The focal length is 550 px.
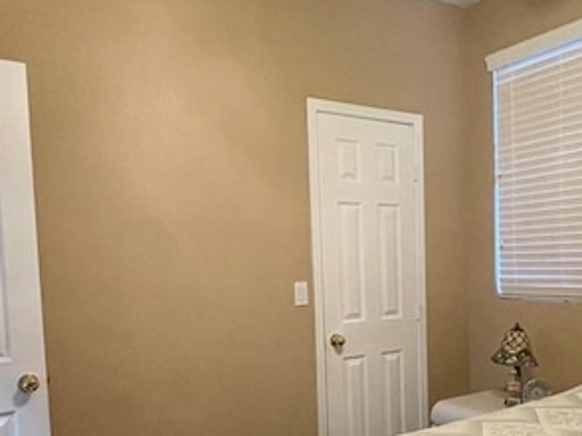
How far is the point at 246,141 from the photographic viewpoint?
266cm

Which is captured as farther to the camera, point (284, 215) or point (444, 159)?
point (444, 159)

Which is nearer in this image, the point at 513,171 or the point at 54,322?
the point at 54,322

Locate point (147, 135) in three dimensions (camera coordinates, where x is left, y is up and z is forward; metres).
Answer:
(0.57, 0.31, 2.47)

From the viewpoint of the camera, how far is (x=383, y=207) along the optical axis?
117 inches

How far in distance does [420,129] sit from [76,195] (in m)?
1.79

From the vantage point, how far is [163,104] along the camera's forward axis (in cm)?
252

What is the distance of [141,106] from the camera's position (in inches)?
97.5

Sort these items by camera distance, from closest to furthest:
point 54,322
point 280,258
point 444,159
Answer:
point 54,322, point 280,258, point 444,159

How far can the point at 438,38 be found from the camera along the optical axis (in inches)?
127

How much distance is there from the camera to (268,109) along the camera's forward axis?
2719 mm

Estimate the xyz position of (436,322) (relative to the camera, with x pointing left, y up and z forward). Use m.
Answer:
(-0.85, -0.61, 3.06)

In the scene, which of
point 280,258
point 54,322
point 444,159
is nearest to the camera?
point 54,322

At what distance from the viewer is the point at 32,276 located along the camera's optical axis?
6.93 feet

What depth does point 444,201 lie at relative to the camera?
316cm

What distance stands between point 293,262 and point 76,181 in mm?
977

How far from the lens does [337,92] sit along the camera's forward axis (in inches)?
114

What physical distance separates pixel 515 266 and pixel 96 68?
86.1 inches

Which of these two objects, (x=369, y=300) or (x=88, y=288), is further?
(x=369, y=300)

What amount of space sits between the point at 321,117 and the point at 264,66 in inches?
13.9

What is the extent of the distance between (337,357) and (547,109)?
65.0 inches

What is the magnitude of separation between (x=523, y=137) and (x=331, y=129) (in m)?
1.02

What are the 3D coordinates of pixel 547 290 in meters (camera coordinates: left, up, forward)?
(-1.33, -0.37, 2.67)
